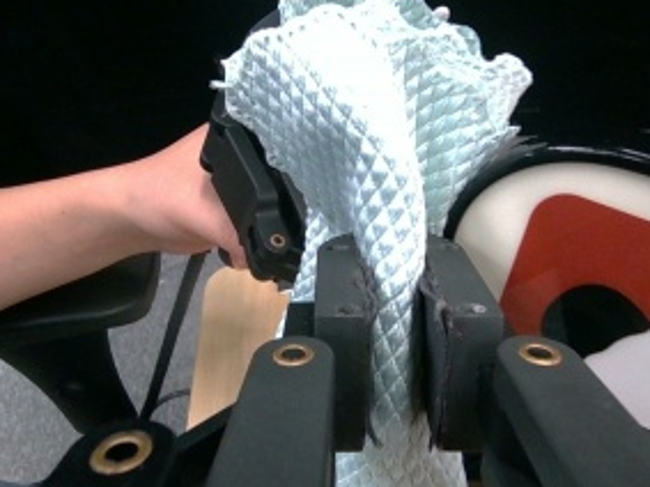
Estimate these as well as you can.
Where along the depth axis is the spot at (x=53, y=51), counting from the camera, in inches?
39.3 inches
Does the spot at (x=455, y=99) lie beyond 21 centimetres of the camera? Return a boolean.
false
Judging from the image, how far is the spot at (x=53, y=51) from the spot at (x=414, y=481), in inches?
45.0 inches
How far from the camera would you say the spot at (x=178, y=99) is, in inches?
43.8 inches
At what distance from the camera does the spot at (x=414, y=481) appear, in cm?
8.9 centimetres
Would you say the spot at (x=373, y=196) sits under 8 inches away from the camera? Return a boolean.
true
